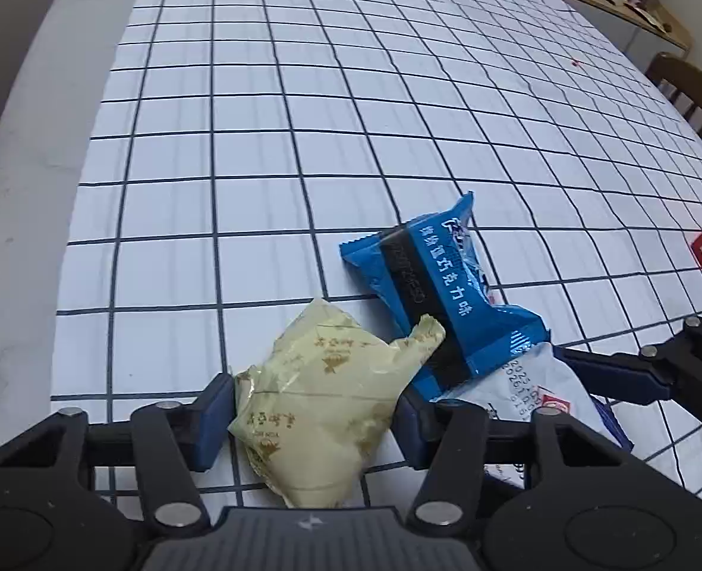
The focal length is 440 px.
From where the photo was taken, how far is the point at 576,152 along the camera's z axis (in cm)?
32.9

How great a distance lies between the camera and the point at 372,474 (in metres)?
0.164

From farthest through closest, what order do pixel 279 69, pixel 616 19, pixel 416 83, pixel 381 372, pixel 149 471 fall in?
pixel 616 19, pixel 416 83, pixel 279 69, pixel 381 372, pixel 149 471

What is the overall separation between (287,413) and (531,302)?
0.518 feet

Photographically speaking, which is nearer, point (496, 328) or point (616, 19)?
point (496, 328)

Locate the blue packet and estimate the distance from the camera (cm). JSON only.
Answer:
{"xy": [438, 291], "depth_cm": 17.4}

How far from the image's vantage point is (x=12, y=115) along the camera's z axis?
217 millimetres

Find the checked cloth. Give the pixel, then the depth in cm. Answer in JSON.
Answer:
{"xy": [255, 129], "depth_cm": 24.9}

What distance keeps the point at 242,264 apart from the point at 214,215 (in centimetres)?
3.2

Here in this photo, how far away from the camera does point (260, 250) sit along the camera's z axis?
0.677ft

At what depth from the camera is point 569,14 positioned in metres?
0.585

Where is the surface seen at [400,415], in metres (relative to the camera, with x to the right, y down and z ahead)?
(0.014, 0.037, 0.122)

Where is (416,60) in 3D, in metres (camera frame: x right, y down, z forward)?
(0.059, -0.188, 0.340)

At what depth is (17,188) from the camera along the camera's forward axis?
191mm

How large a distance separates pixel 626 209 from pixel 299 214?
0.265 m

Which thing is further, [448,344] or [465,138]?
[465,138]

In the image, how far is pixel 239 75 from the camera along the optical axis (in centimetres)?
27.7

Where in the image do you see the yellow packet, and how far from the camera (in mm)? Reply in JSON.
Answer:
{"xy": [325, 398], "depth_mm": 129}

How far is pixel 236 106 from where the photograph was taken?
10.15 inches

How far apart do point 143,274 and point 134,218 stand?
0.034m
